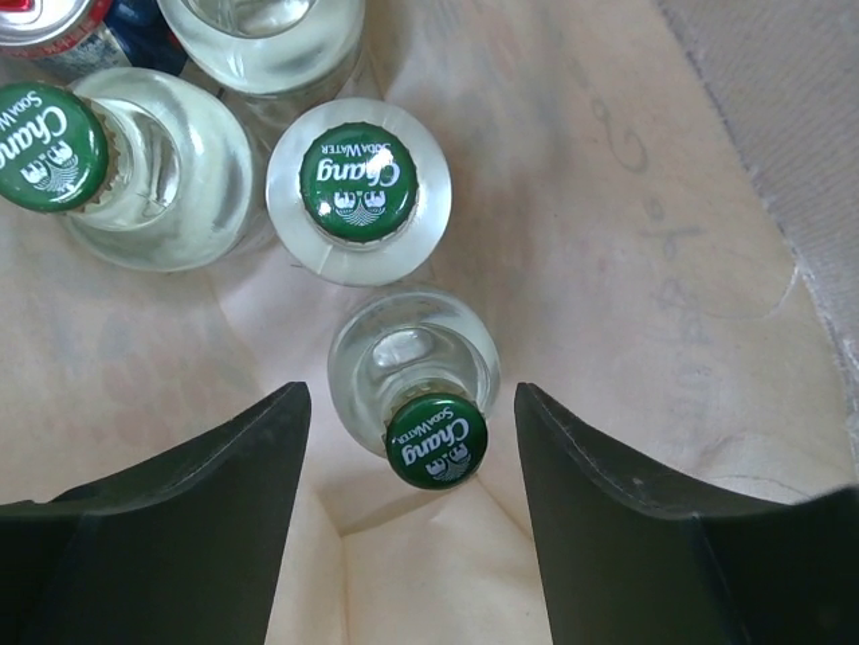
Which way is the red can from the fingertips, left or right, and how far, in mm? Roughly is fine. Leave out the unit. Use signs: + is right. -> -98
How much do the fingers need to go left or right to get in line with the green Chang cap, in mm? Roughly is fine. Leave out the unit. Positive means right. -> +7
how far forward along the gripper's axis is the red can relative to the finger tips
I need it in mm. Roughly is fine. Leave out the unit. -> 69
